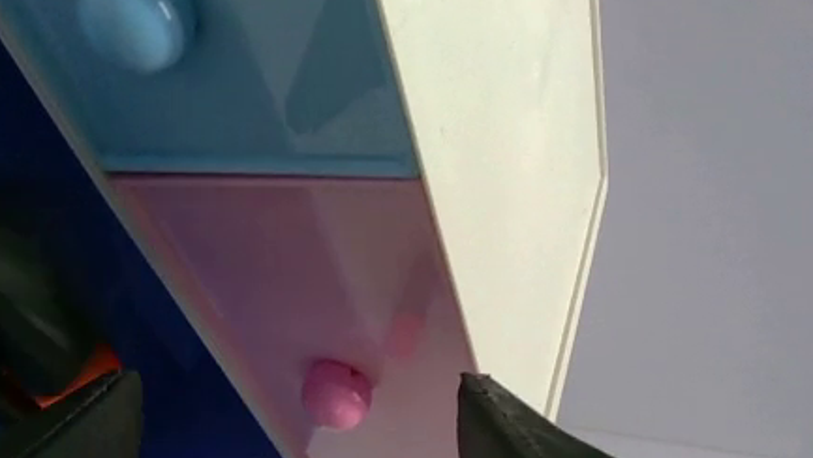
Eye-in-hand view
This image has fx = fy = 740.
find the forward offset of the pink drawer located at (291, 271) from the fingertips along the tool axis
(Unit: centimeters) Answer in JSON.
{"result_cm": 3.2}
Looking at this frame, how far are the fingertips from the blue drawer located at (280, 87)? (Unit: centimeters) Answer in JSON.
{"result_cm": 5.9}
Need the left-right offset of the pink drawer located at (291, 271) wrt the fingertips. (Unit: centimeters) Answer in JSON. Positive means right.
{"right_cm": -0.2}
